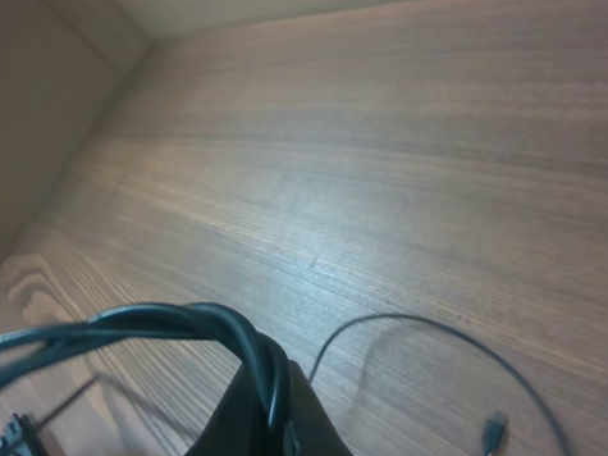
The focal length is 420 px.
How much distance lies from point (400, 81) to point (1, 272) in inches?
33.54

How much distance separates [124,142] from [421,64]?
22.68 inches

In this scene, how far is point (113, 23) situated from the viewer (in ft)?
2.933

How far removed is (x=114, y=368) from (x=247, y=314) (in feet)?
0.692

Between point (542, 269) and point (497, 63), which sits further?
point (497, 63)

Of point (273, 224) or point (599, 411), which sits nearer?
point (599, 411)

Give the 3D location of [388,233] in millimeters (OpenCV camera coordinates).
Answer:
(81, 6, 412)

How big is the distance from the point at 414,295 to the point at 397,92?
0.248 m

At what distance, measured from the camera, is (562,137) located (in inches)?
14.66

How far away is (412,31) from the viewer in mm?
528

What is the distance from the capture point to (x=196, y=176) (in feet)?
2.028

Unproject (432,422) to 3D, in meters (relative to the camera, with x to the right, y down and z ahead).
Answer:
(0.096, 0.146, 0.319)

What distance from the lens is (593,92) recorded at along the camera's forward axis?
37.8 cm

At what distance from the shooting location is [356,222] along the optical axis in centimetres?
43.7

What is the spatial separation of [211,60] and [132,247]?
1.263 ft

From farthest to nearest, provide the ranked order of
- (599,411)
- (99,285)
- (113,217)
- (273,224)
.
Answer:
1. (113,217)
2. (99,285)
3. (273,224)
4. (599,411)

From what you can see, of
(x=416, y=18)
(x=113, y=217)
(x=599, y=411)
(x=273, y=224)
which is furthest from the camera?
(x=113, y=217)

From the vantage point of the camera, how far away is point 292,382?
0.078m

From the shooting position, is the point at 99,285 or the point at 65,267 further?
the point at 65,267

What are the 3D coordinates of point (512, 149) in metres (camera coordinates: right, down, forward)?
(0.188, -0.071, 0.390)

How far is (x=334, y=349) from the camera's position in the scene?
383 mm

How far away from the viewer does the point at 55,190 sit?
86.5 centimetres

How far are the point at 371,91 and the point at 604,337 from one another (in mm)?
348
